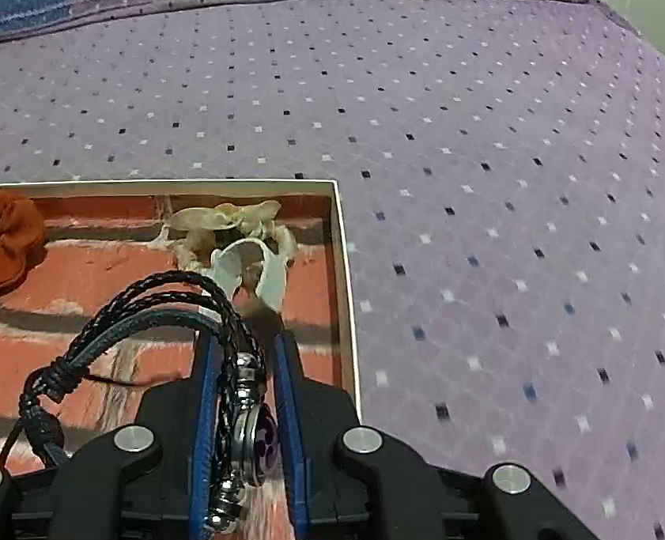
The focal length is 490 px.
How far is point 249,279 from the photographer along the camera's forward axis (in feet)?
0.94

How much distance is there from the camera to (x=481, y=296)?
0.982 feet

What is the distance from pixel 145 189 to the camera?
0.32 meters

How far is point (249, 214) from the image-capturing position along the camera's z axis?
0.984ft

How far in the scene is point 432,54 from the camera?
0.58 meters

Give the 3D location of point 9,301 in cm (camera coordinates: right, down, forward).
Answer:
(-20.8, 2.5, 26.9)

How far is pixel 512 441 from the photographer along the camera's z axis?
0.23 metres

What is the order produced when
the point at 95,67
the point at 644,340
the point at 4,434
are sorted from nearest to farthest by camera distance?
the point at 4,434
the point at 644,340
the point at 95,67

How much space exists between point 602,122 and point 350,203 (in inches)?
13.15

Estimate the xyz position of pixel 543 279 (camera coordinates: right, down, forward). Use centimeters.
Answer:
(14.4, 0.9, 30.9)

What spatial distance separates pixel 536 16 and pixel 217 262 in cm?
79.8

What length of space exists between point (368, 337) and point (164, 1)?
72.6 cm

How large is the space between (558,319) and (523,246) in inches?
2.59

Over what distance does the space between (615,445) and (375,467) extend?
0.22m

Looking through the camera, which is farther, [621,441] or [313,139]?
[313,139]

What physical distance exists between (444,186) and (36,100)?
18.81 inches

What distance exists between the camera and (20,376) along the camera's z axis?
0.766ft

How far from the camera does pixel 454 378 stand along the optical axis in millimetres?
258

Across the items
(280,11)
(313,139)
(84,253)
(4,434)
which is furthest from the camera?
(280,11)

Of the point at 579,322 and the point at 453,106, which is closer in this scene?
the point at 579,322

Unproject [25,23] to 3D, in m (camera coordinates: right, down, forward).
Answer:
(-0.536, -0.443, 0.667)

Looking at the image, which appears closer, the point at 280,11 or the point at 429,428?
the point at 429,428

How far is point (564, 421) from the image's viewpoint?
0.24 m
